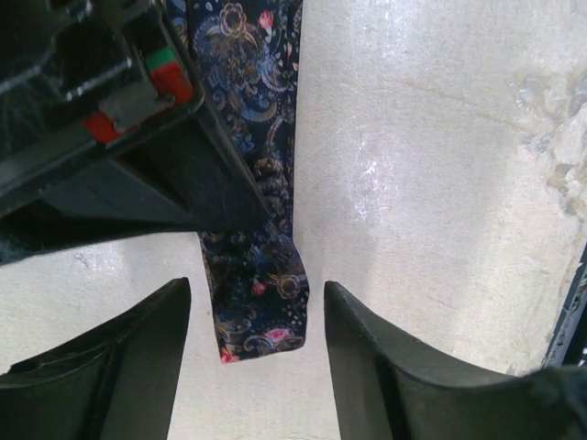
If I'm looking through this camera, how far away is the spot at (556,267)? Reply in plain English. Around 203 millimeters.
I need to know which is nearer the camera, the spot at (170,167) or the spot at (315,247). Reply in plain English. The spot at (170,167), I think.
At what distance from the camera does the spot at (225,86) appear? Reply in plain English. 136 millimeters, roughly.
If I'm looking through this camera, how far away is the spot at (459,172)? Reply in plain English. Estimated at 174 millimeters.
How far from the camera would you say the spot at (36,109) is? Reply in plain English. Looks like 56 millimeters.
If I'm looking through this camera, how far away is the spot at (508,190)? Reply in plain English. Depth: 181 millimeters.
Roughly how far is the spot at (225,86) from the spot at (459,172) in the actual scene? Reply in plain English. About 106 millimeters.
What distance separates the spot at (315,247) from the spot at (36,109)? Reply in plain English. Around 134 millimeters, point to point.
